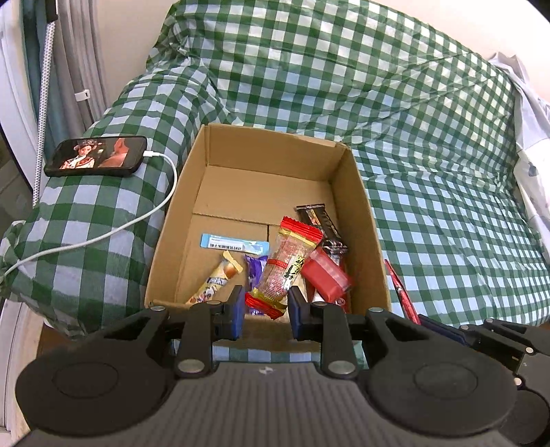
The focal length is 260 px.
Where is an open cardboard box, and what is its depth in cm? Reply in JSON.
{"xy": [364, 220], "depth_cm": 37.8}
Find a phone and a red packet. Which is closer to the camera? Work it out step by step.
Phone: pixel (96, 156), depth ~ 29.3 cm
Red packet: pixel (327, 279), depth ~ 36.0 cm
Compare the depths: 29.3 < 36.0
Closer: phone
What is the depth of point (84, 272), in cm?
22.2
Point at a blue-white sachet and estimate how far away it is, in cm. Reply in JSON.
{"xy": [234, 243], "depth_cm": 41.9}
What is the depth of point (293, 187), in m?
0.52
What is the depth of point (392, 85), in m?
0.61
